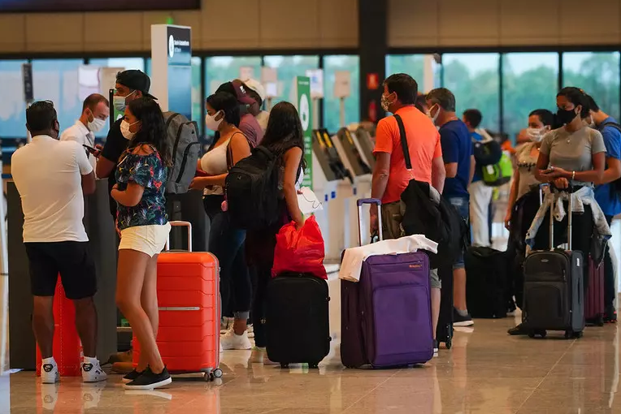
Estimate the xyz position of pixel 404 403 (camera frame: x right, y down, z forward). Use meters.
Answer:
(0.39, 0.82, 8.77)

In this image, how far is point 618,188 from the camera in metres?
13.5

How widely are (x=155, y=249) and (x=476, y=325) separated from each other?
498 centimetres

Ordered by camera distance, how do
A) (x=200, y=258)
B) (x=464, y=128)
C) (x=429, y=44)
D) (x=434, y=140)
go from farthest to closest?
(x=429, y=44)
(x=464, y=128)
(x=434, y=140)
(x=200, y=258)

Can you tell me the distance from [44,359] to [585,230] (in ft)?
14.1

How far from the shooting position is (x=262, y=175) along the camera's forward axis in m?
10.6

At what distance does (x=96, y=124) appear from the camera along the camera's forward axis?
1294cm

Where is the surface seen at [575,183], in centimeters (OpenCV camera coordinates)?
(162, -14, 1287)

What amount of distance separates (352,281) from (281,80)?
3279 cm

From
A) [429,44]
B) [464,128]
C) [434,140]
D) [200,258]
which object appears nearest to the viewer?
[200,258]

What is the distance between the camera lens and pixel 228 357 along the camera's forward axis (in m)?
11.4

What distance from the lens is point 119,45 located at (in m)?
43.2

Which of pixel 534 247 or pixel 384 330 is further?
pixel 534 247

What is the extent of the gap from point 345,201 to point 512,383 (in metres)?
11.9

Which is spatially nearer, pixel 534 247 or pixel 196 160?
pixel 196 160

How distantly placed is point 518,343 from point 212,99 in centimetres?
230

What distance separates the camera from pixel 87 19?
4346cm

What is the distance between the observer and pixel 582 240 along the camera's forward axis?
42.5 feet

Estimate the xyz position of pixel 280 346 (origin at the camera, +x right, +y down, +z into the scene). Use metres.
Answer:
(-0.15, 0.70, 10.51)

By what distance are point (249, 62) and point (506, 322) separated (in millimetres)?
29456

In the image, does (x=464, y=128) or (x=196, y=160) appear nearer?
(x=196, y=160)

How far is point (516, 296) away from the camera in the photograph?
14.6m

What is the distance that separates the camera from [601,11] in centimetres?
4164
